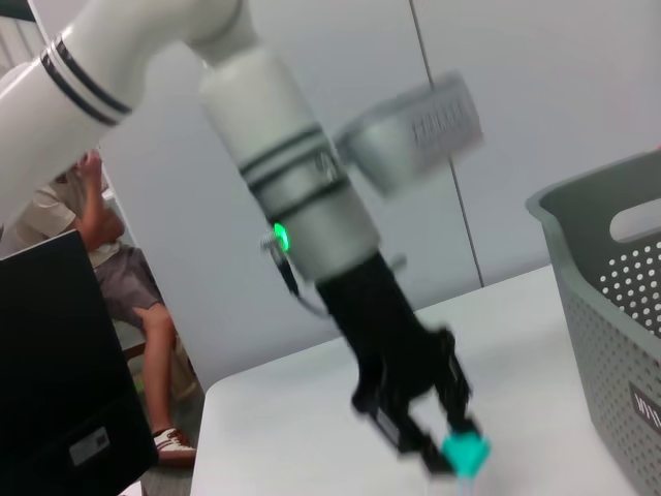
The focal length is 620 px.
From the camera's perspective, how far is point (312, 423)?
63.5cm

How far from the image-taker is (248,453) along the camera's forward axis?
24.67 inches

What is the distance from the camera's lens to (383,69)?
27.91 inches

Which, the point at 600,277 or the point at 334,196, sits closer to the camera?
the point at 334,196

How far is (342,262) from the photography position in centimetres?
38.9

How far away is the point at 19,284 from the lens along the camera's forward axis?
70.2cm

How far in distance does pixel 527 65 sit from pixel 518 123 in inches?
2.57

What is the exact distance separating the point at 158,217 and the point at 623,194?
509mm

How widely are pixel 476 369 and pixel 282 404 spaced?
0.705ft

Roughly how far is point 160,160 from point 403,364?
0.446 metres

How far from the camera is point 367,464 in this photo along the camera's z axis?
0.549m

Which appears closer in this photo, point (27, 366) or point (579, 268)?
point (579, 268)

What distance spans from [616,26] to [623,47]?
25 millimetres

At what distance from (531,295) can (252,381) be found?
0.348 m

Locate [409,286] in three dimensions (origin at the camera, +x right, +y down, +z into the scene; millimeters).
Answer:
(94, 45, 806)

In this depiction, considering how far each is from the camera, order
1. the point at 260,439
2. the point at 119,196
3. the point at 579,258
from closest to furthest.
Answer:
the point at 579,258, the point at 260,439, the point at 119,196

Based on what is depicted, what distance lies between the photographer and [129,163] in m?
0.728

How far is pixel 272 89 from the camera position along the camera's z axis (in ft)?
1.253

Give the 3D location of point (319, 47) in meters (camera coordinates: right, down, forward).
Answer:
(-0.019, -0.227, 0.695)

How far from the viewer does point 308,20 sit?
68.5cm

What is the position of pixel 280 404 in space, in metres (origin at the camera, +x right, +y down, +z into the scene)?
(-0.062, 0.168, 0.691)

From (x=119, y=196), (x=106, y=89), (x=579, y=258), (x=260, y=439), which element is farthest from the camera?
(x=119, y=196)

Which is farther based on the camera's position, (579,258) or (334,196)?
(579,258)
